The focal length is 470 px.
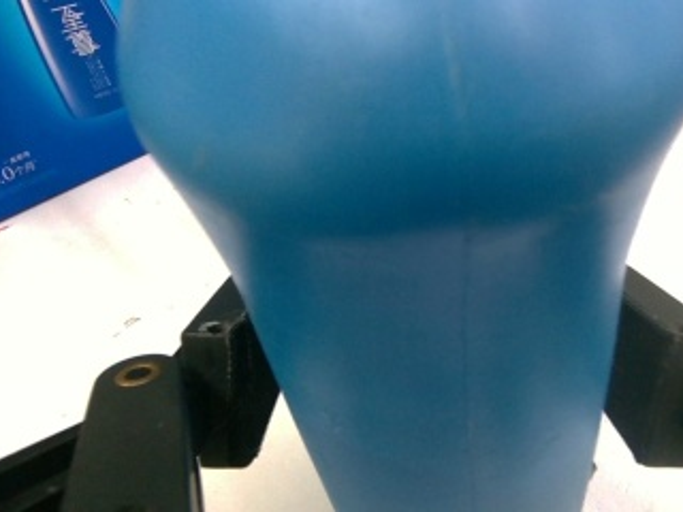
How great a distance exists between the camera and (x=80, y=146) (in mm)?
391

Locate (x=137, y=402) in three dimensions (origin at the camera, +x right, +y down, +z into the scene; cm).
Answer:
(-2.6, 1.9, 6.3)

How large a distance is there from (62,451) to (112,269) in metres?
0.261

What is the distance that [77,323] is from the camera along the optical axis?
0.266 m

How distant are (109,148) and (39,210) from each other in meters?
0.073

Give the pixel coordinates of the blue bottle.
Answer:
(423,214)

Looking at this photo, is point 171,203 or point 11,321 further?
point 171,203

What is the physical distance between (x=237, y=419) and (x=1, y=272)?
12.67 inches

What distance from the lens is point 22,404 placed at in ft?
0.750

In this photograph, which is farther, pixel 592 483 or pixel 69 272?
pixel 69 272

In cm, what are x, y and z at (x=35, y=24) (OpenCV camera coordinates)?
(-21.1, -16.1, 34.0)

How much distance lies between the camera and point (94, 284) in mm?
291

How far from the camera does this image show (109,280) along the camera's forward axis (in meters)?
0.292

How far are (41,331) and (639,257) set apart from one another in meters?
0.319

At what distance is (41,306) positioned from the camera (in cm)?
28.5

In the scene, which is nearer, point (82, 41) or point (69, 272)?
point (69, 272)

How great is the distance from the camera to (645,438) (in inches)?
2.69

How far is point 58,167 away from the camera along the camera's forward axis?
0.387 m
